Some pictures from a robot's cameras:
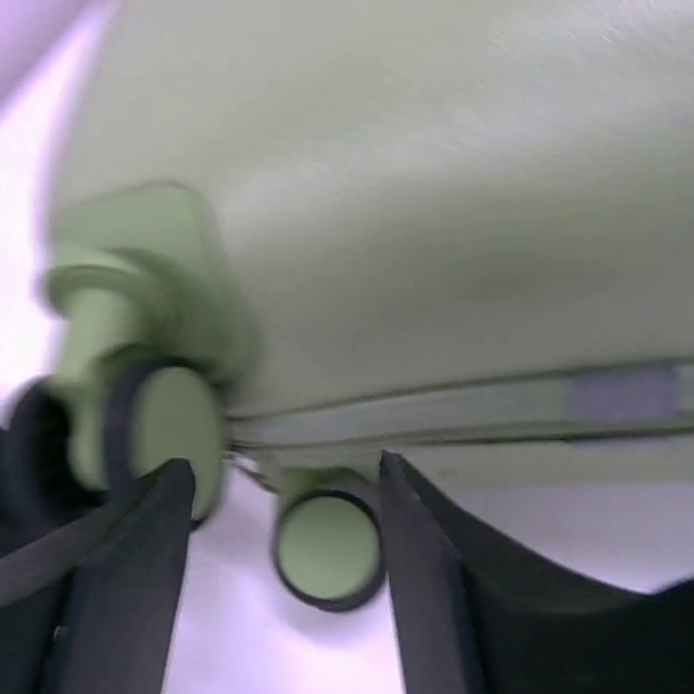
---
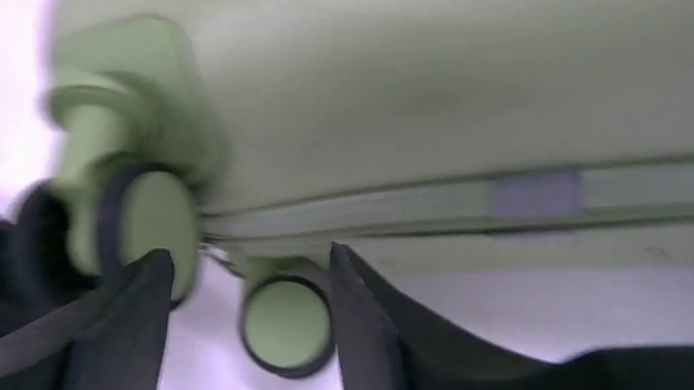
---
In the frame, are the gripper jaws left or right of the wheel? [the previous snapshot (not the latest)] right
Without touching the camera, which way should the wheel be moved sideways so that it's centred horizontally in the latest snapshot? right
